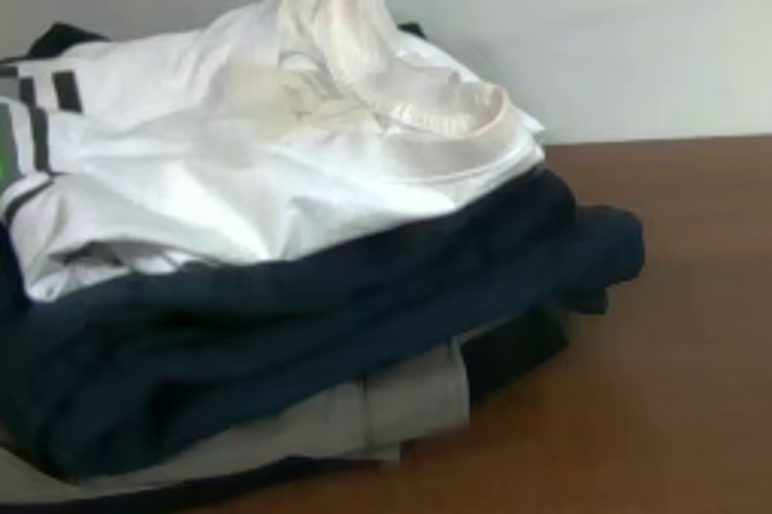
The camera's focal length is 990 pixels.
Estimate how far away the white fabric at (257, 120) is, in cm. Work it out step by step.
Actual span ≈ 20.0 cm
Endpoints: (0, 203), (452, 58)
Span in the image = √((452 - 0)² + (203 - 58)²) = 475 px
Depth = focal length · actual span / span in the image = 990 · 20.0 / 475 = 41.7 cm
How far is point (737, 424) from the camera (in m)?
0.389
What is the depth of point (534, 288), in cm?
38.9
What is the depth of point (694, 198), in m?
0.565
